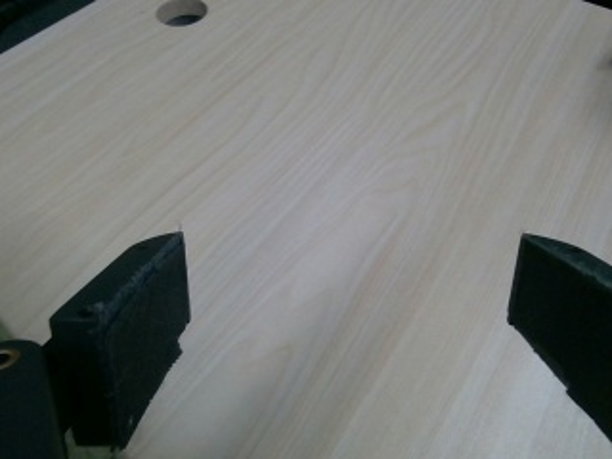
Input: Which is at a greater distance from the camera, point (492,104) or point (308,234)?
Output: point (492,104)
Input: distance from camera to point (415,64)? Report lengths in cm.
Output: 36.0 centimetres
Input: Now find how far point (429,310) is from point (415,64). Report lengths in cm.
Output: 22.7 centimetres
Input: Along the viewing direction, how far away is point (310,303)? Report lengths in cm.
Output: 24.5 centimetres
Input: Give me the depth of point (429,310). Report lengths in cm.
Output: 24.3 centimetres
